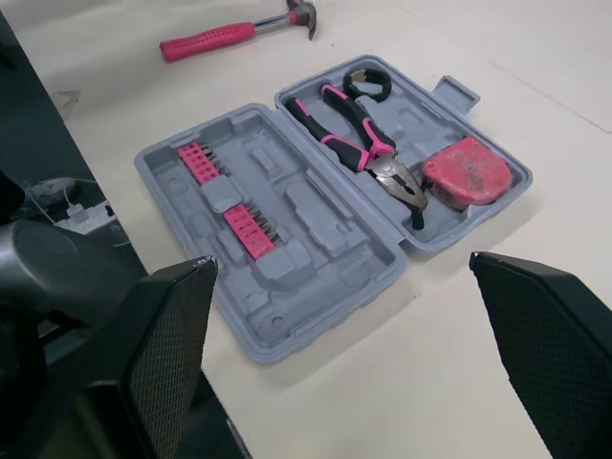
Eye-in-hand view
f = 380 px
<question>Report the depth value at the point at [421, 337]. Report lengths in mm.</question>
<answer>243 millimeters</answer>
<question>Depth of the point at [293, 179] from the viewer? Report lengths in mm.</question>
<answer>297 millimeters</answer>
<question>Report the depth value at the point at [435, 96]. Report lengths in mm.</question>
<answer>341 millimeters</answer>
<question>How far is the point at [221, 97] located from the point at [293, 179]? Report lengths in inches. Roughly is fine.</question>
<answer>6 inches</answer>
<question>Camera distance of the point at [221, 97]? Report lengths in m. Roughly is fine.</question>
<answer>0.38 meters</answer>
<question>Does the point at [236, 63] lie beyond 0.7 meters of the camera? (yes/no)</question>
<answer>No</answer>
